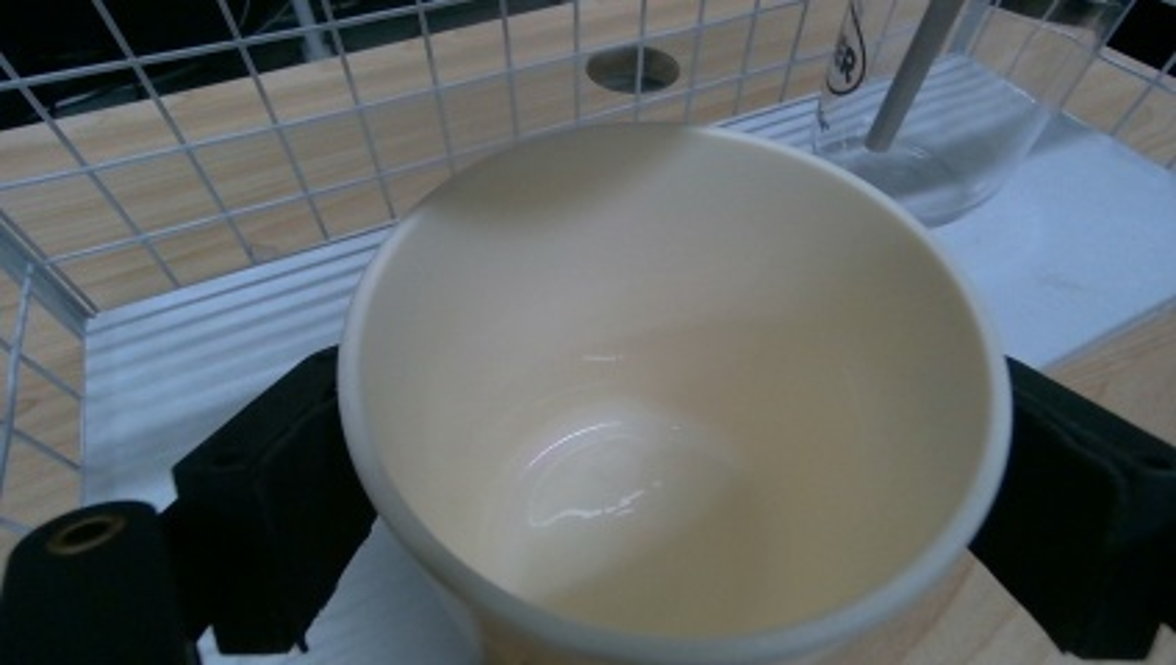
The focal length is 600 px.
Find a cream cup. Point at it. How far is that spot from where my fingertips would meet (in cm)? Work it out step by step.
Where the fingertips would meet: at (639, 372), depth: about 11.4 cm
Cream cup: at (672, 403), depth: about 13.6 cm
Ahead = object depth - fingertip depth = 13.6 - 11.4 = 2.2 cm
Right of the fingertips: about 0.9 cm
Down from the fingertips: about 0.8 cm
Distance = sqrt(ahead^2 + right^2 + down^2) = sqrt(2.2^2 + 0.9^2 + 0.8^2) = 2.5 cm
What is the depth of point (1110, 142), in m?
0.257
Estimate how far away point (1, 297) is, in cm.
21.7
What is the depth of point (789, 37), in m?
0.339
